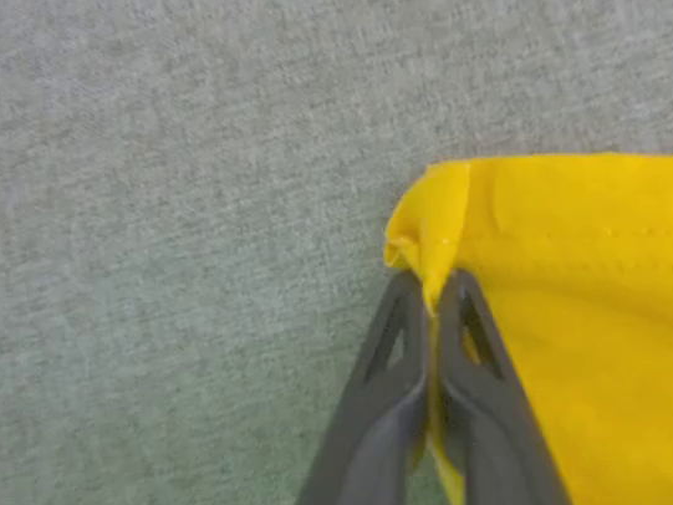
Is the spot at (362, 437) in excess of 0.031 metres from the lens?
yes

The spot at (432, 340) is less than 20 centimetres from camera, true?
yes

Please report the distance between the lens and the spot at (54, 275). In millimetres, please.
Depth: 116 millimetres.

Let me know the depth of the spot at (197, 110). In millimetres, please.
It's about 110 millimetres away.

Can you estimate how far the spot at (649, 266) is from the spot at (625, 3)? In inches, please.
They're about 1.7 inches apart.

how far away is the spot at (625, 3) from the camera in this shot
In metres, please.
The depth is 0.093 metres.

